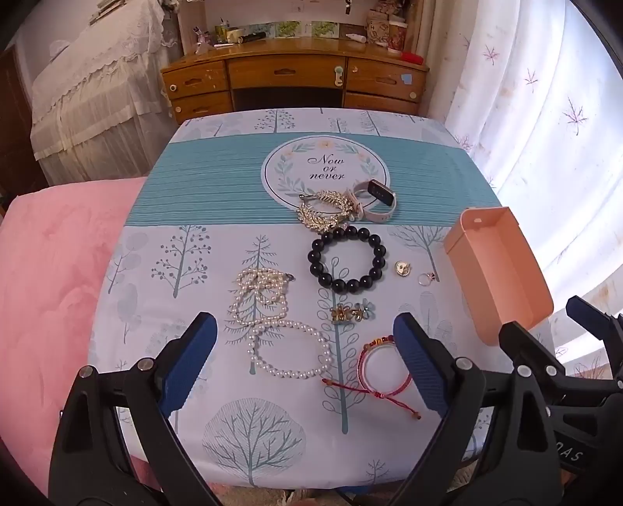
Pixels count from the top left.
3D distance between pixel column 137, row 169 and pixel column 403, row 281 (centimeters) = 149
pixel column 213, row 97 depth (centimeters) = 89
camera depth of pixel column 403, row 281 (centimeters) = 26
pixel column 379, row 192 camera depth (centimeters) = 32
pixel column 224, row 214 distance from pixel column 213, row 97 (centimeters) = 91
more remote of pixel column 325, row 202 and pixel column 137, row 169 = pixel column 137, row 169
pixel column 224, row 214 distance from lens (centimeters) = 32
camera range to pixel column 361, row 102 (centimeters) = 89
